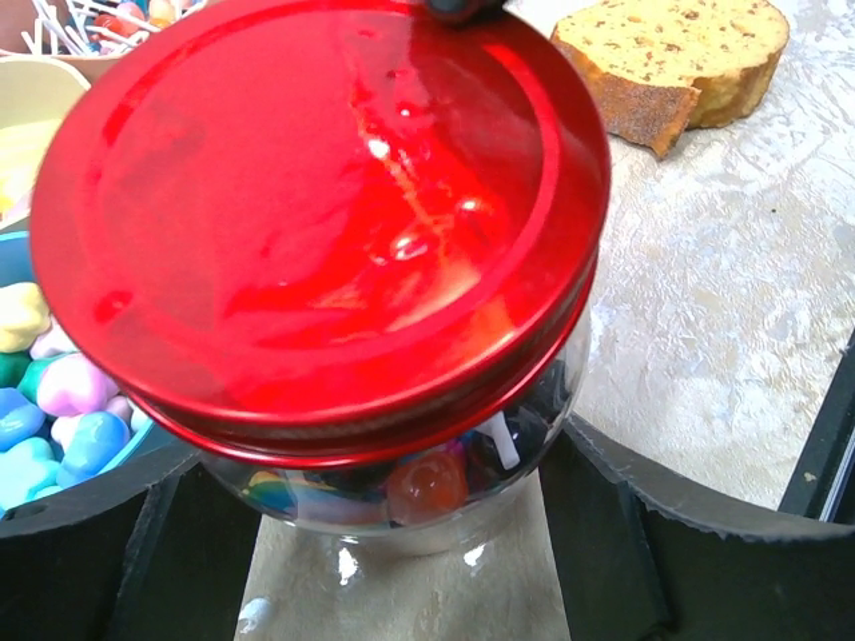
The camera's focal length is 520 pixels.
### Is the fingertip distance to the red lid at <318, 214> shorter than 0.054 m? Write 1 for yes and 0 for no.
0

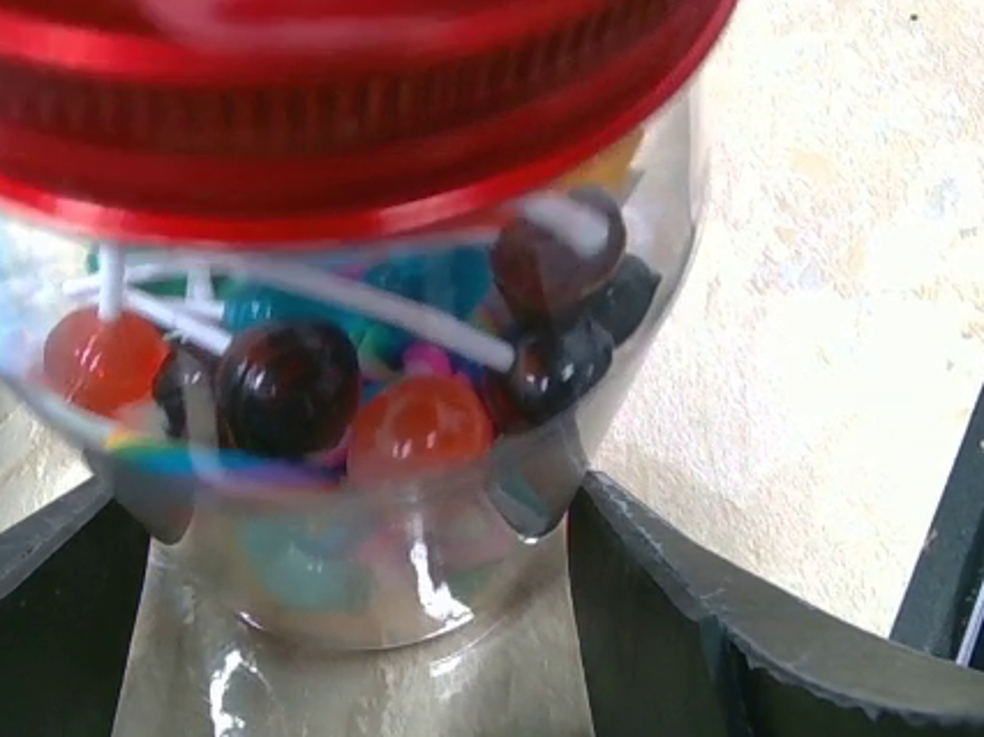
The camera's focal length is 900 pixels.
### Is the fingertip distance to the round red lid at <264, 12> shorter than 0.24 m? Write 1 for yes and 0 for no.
1

